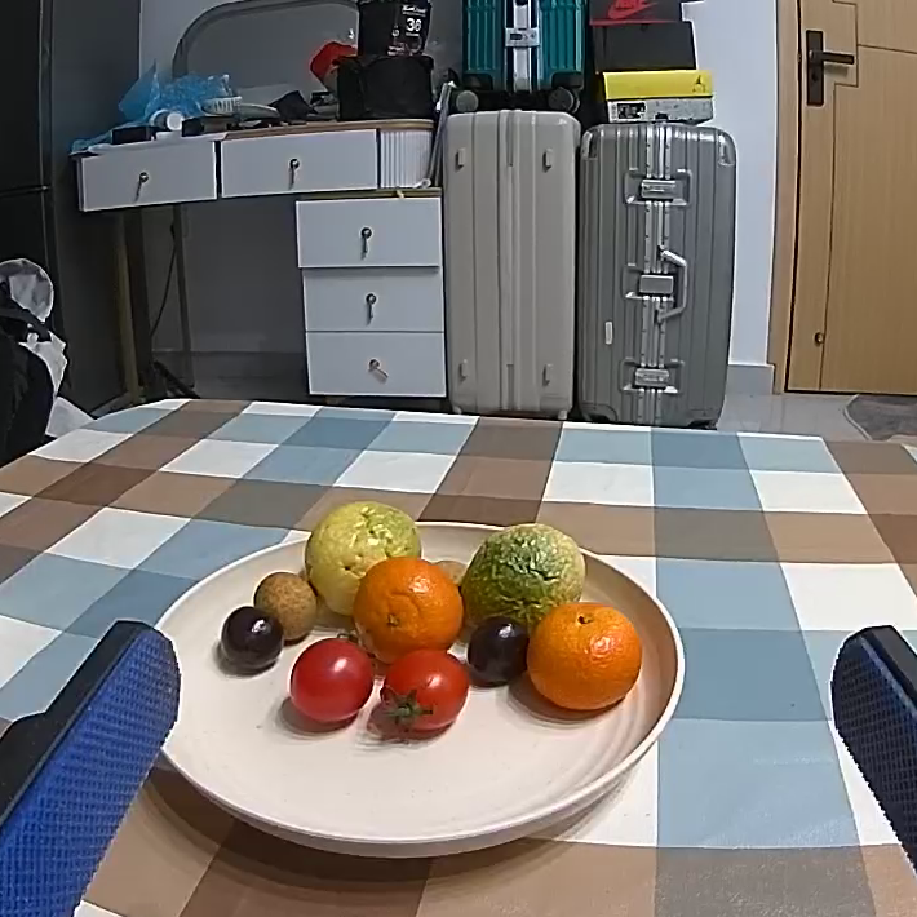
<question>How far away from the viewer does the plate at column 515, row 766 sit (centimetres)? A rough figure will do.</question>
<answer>24</answer>
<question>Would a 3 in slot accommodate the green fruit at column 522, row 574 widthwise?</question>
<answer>yes</answer>
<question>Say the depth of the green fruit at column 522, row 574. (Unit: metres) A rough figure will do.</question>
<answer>0.30</answer>
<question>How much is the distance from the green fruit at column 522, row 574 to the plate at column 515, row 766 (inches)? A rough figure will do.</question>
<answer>3</answer>
